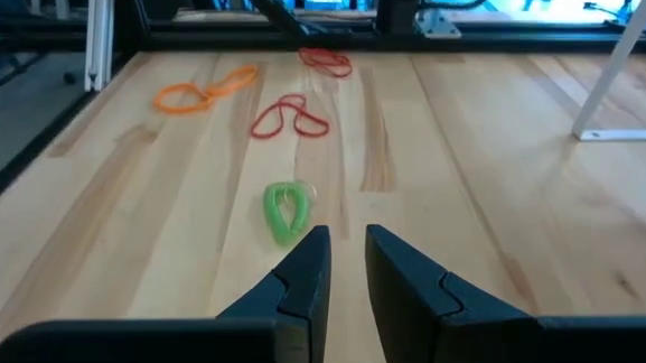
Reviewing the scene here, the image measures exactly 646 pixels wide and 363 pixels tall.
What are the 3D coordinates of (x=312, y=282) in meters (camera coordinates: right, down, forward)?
(-0.002, 0.019, 0.070)

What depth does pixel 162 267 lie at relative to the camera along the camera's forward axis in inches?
9.26

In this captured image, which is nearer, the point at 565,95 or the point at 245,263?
the point at 245,263

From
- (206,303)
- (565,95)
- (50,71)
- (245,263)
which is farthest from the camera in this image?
(50,71)

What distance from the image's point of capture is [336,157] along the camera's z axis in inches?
12.78

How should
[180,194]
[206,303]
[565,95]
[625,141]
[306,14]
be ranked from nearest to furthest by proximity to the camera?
[206,303] < [180,194] < [625,141] < [565,95] < [306,14]

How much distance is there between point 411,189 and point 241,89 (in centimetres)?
23.7

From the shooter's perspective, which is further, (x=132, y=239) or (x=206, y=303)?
(x=132, y=239)

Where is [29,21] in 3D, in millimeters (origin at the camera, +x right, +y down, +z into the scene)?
(-427, -232, 524)

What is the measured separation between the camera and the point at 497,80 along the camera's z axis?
1.450 feet

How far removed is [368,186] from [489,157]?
11.9cm

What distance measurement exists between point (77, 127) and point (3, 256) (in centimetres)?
16.1

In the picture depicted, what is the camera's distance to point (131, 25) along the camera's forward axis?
18.86 inches

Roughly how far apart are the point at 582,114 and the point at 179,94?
41.3 cm

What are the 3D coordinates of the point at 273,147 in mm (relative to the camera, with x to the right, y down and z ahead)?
(-45, -31, 336)

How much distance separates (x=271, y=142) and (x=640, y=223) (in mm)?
300

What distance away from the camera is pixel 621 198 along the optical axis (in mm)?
288

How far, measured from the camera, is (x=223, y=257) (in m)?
0.24

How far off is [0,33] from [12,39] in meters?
0.03

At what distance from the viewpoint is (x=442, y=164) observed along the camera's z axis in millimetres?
319

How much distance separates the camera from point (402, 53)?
49.9 centimetres

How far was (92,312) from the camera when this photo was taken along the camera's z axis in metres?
0.21

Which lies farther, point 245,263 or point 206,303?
point 245,263
